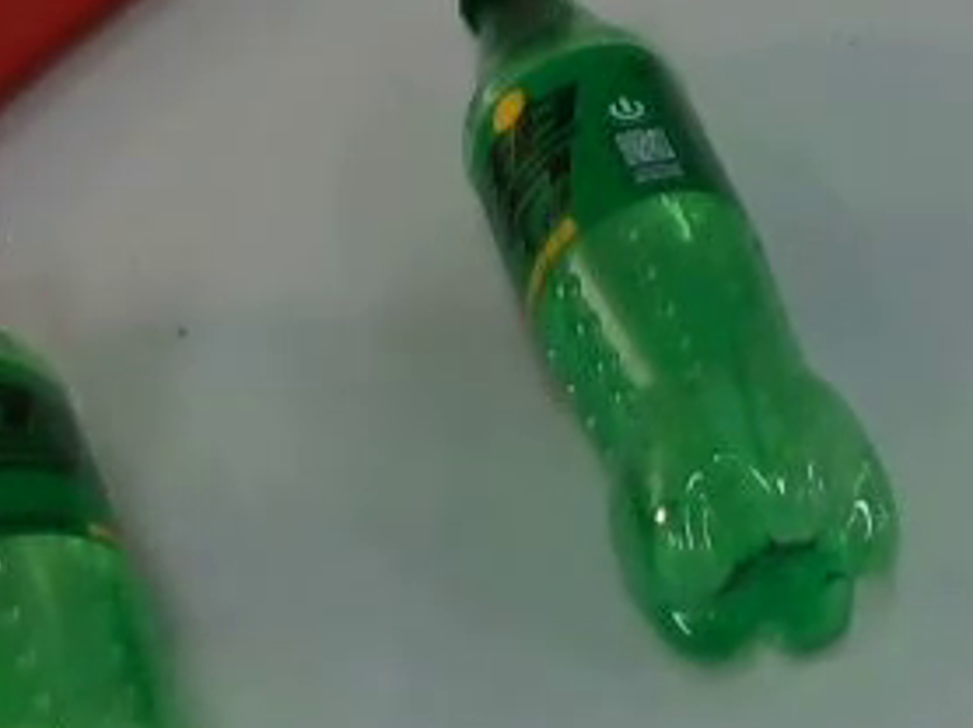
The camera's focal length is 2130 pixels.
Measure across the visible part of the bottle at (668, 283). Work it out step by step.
Actual size ≈ 5.5 cm
Edge pixels: (545, 346), (754, 241)
Apparent size = √((754 − 545)² + (346 − 241)²) = 234 px
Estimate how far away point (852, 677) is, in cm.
46.7
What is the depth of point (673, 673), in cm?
47.1
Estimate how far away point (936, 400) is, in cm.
51.9
